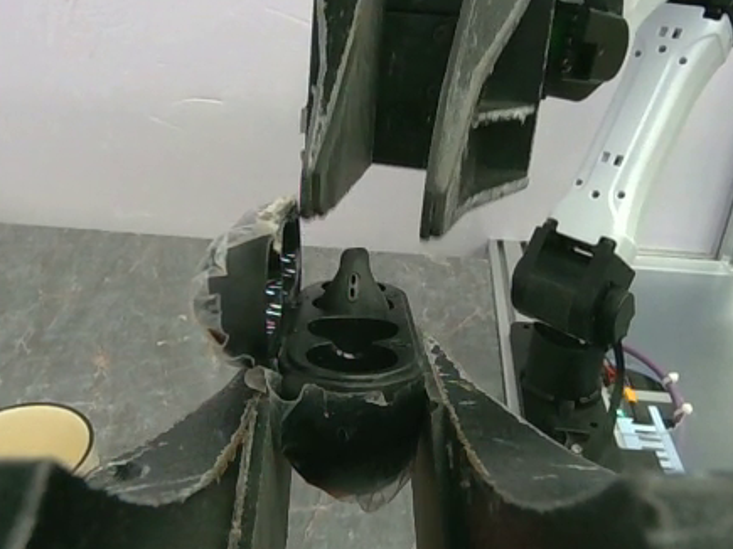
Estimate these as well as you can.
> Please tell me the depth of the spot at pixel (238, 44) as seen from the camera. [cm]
76.8 cm
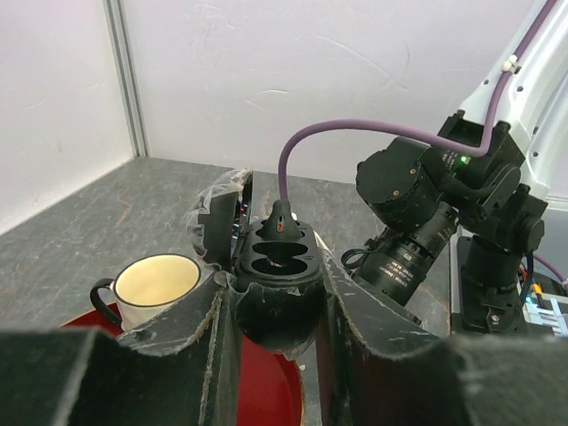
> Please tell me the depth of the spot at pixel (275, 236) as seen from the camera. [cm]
14.2 cm
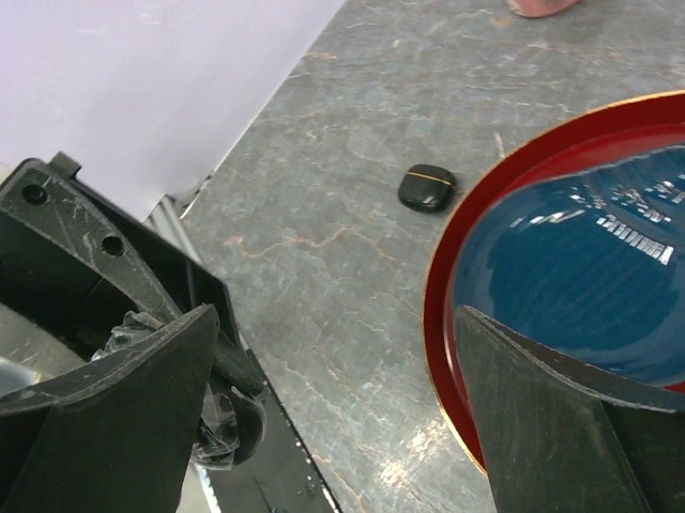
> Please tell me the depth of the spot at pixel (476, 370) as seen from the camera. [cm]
12.4 cm
